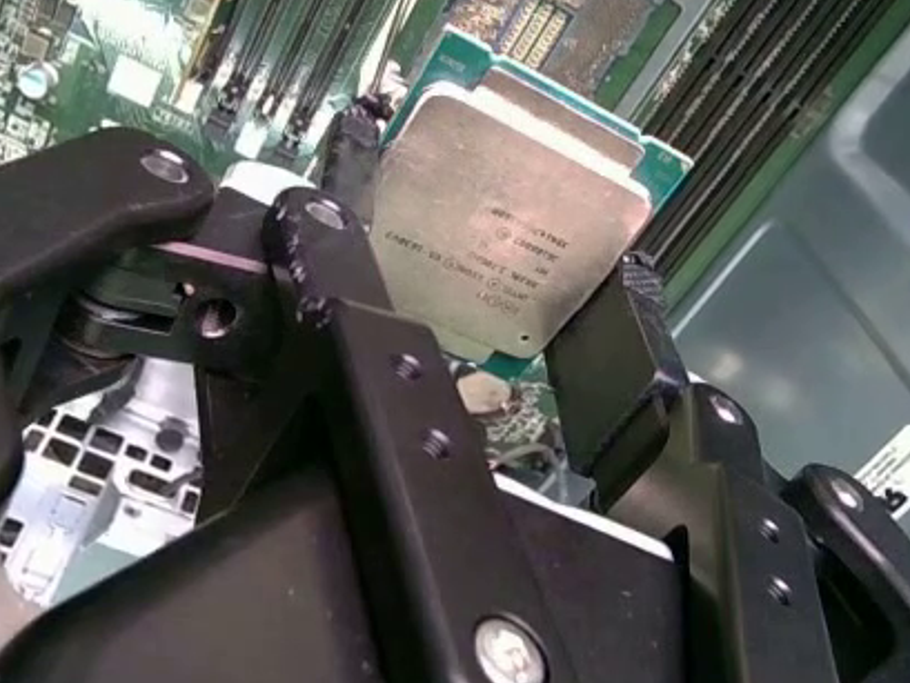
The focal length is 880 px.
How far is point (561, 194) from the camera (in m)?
0.14
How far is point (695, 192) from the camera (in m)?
0.27
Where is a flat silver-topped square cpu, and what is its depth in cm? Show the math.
Position in the image: (523, 250)
Endpoints: (383, 146), (607, 274)
Apparent span = √((607 − 383)² + (274 − 146)²) = 258 px
Actual span ≈ 4.4 cm
Distance from the camera = focal length × actual span / apparent span = 880 × 4.4 / 258 = 15.0 cm
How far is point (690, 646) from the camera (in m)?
0.08
